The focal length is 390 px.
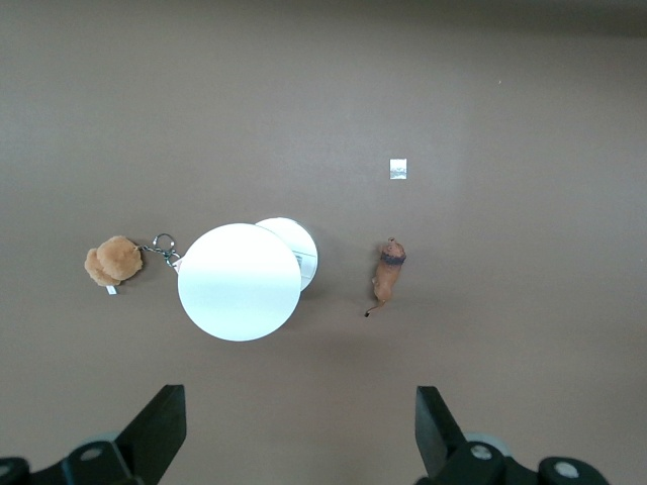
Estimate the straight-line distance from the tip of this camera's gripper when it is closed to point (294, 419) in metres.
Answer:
0.51

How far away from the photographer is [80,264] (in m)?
0.59

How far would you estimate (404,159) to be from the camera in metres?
0.58

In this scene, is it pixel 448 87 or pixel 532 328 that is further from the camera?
pixel 532 328

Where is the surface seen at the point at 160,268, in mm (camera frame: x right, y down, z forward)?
(-254, 33, 596)

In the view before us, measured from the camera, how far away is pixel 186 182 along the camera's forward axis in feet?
1.91

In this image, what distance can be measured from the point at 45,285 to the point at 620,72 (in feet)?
3.01

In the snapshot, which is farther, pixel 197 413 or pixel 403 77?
pixel 197 413

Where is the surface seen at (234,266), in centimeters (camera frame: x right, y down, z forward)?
(-8.9, 1.8, 37.5)

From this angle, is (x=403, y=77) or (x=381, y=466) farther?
(x=381, y=466)

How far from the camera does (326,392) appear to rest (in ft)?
2.03

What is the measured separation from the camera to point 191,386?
24.27 inches

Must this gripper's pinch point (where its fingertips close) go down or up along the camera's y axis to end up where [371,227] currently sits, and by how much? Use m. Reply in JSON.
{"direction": "up", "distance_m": 0.091}

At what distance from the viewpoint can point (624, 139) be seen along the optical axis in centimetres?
57.7

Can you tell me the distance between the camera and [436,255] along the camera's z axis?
59.6cm

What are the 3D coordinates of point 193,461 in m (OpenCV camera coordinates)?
(-0.216, 0.347, 0.630)

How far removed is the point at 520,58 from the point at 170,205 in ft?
1.83

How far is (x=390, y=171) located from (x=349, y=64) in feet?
0.54

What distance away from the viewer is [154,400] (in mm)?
135

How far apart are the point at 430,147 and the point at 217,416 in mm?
533

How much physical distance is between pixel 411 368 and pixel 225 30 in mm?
577

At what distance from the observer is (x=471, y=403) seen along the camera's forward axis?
62.1 cm

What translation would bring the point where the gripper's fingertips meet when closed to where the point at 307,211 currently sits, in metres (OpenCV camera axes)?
(-0.018, -0.115, 0.424)

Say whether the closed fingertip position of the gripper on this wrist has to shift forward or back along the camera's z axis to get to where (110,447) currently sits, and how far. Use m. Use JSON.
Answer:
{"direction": "back", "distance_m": 0.057}

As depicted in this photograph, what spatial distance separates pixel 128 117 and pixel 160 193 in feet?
0.39
